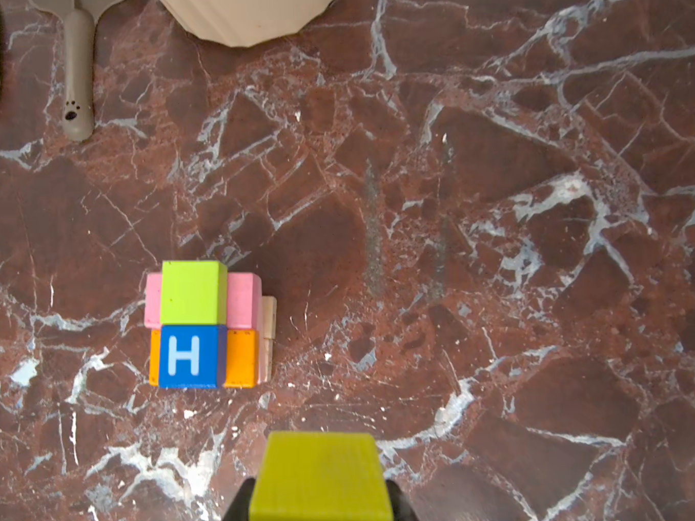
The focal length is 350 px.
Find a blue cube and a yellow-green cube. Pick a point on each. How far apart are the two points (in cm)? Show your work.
Blue cube: pixel (192, 344), depth ≈ 17.3 cm
Yellow-green cube: pixel (319, 506), depth ≈ 7.3 cm
Gap in the image plane ≈ 6.5 cm
Depth gap = 17.3 - 7.3 = 10.0 cm
Total distance = √(gap in the image plane² + depth gap²) = √(6.5² + 10.0²) = 11.9 cm
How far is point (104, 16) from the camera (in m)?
0.261
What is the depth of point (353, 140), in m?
0.241
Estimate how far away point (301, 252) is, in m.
0.236
